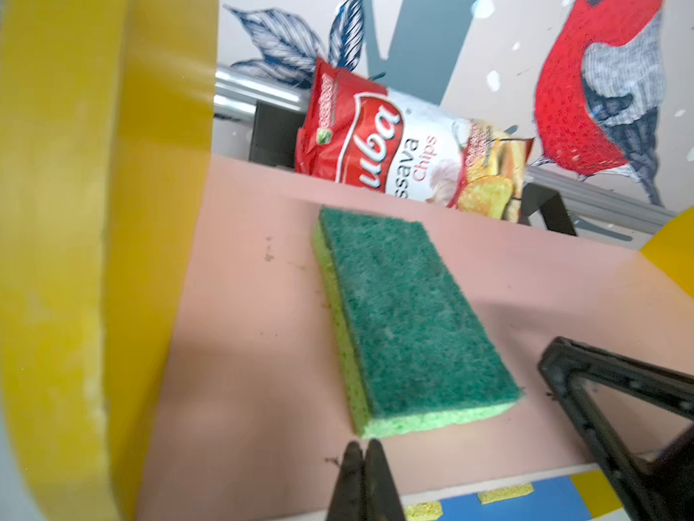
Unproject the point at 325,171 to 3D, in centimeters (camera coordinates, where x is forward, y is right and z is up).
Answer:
(30.7, -1.8, 7.6)

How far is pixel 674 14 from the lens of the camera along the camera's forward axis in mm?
381

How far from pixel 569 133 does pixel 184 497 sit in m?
0.567

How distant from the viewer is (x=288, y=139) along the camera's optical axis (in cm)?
33.1

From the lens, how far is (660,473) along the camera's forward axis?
0.417 feet

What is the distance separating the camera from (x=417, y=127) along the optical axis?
0.315 m

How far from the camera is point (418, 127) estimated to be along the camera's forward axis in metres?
0.315

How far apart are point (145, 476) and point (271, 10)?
1.201 ft

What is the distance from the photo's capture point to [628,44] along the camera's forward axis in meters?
0.395

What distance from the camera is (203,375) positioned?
0.400ft

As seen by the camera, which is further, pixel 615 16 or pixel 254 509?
pixel 615 16

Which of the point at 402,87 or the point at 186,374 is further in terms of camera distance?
the point at 402,87

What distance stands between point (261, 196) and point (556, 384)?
18.6 centimetres

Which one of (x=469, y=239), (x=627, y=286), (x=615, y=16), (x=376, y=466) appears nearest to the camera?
(x=376, y=466)

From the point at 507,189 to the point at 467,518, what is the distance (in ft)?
1.152

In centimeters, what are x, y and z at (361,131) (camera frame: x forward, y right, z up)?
(30.6, 1.5, 11.1)

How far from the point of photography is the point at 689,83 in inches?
17.10

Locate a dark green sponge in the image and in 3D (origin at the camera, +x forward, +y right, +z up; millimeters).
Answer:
[407, 310], at (152, 28, -22)
